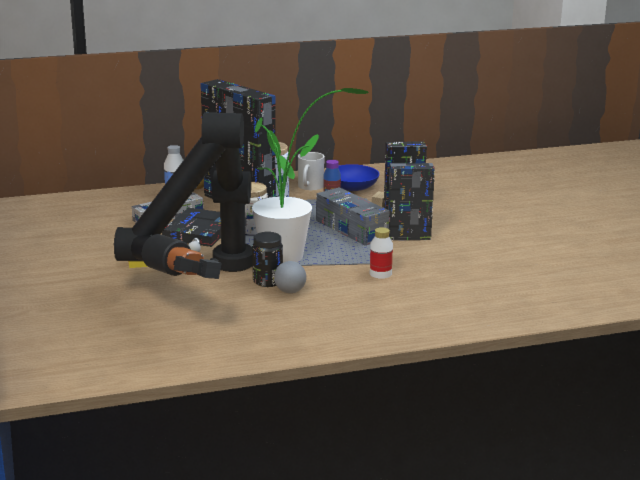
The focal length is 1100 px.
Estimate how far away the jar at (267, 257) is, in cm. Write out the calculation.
Actual span ~ 11.3 cm
Endpoints: (267, 232), (267, 286)
Span in the image = 286 - 232 = 54 px
Depth = focal length * actual span / span in the image = 1100 * 11.3 / 54 = 230.2 cm
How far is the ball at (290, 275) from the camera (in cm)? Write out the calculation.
Actual span ~ 6.3 cm
Endpoints: (290, 261), (290, 292)
Span in the image = 292 - 261 = 31 px
Depth = focal length * actual span / span in the image = 1100 * 6.3 / 31 = 223.5 cm
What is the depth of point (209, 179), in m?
2.744
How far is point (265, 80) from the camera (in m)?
2.983
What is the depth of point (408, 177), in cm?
247.4
